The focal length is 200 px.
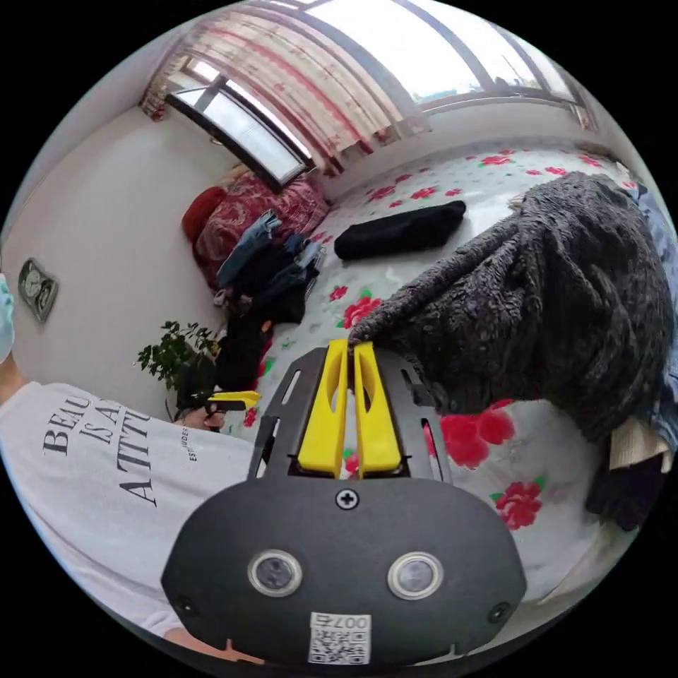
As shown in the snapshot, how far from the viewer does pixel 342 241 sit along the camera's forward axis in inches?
29.96

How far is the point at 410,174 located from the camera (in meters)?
0.973

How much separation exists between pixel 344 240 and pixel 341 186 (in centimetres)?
109.6

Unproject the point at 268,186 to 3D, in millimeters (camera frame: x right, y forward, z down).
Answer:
(-537, 1138, -1186)

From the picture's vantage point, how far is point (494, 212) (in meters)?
0.450

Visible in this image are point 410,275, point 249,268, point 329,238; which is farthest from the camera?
point 329,238

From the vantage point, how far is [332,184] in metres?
1.357

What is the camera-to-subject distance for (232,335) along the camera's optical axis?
800mm

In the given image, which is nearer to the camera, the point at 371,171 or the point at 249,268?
the point at 249,268

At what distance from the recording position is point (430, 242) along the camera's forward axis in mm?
527

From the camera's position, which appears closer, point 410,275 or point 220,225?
point 410,275

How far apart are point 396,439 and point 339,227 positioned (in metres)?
1.292

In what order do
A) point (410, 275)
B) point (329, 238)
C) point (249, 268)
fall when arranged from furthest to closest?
point (329, 238)
point (249, 268)
point (410, 275)

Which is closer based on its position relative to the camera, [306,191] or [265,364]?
[265,364]

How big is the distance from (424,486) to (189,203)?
2079 millimetres

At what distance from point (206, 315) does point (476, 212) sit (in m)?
1.697

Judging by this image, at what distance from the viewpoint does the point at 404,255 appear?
604mm

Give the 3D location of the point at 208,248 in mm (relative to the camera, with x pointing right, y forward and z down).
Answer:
(-894, 1074, -659)

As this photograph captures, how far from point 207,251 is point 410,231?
1.318 metres

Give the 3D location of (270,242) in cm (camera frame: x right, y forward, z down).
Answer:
(-26.6, 66.9, -39.2)

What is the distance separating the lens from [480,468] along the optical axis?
0.744 ft

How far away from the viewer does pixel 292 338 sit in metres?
0.737

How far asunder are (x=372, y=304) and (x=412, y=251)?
24.3cm
